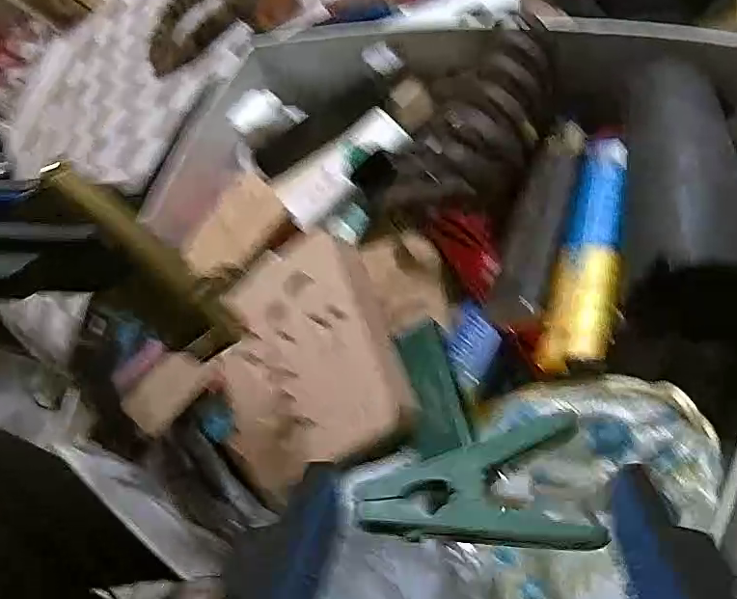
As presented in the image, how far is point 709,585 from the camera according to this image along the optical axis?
0.067 m

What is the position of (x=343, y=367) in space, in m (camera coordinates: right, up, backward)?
(-0.008, -0.021, -0.186)

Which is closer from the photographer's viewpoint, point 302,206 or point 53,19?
point 302,206

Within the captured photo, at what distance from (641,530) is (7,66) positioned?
101.0 centimetres

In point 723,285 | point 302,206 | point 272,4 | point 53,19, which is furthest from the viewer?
point 53,19

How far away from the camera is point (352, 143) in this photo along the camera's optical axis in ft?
0.901

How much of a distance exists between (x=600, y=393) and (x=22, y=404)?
94.9 cm

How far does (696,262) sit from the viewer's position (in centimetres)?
13.4

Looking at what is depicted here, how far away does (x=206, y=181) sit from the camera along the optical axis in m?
0.336

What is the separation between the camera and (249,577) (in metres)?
0.082

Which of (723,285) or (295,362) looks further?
(295,362)

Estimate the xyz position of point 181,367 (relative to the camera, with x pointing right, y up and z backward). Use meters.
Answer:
(-0.078, -0.027, -0.238)

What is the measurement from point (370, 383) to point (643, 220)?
0.095 m

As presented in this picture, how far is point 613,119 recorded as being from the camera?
0.233 meters

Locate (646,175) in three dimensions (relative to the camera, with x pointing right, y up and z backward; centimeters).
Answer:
(8.4, 3.9, -16.5)

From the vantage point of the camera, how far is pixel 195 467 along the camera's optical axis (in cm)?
26.2

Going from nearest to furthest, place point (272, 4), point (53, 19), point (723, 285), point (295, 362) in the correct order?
point (723, 285) < point (295, 362) < point (272, 4) < point (53, 19)

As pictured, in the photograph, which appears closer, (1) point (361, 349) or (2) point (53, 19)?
(1) point (361, 349)

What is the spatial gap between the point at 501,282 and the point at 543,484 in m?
0.066

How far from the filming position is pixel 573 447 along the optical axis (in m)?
0.168

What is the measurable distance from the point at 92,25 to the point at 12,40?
0.469ft

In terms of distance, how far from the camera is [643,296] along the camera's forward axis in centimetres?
15.0

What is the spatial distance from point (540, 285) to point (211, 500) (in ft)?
0.574
